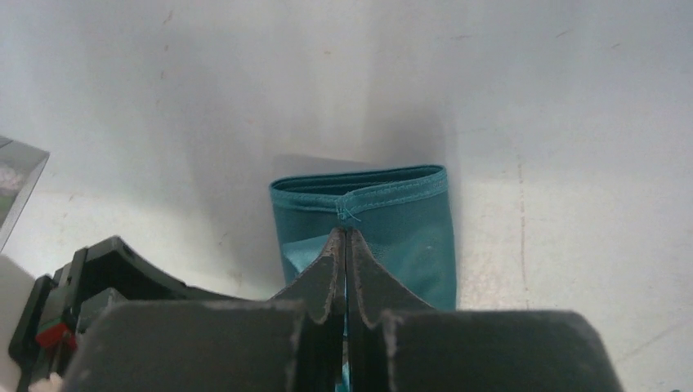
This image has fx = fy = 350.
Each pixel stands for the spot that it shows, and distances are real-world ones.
Prompt: If I drew a straight line from pixel x=640, y=140 to pixel x=239, y=149, how long would it be? A rough figure will do. Reply in plain English.
Response: From pixel x=640, y=140 to pixel x=239, y=149 it is 18cm.

Prompt: Is pixel x=263, y=148 nearer the camera than pixel x=310, y=23 is? True or false?
Response: False.

Prompt: is pixel x=239, y=149 behind pixel x=617, y=161 depth-wise
True or false?
Response: True.

Prompt: I'm trying to tell which is farther from the camera, pixel x=640, y=140 or pixel x=127, y=219. Reply in plain English.
Response: Of pixel x=640, y=140 and pixel x=127, y=219, the camera is farther from pixel x=127, y=219.

Prompt: distance from camera to pixel x=113, y=83? A rough figure will do. Reply in plain English.
Response: The depth of pixel x=113, y=83 is 20cm.

Prompt: What distance separates pixel x=310, y=23 from pixel x=113, y=83? A rough figure will do. Reply in plain English.
Response: Pixel x=113, y=83 lies at a distance from pixel x=310, y=23 of about 13cm.

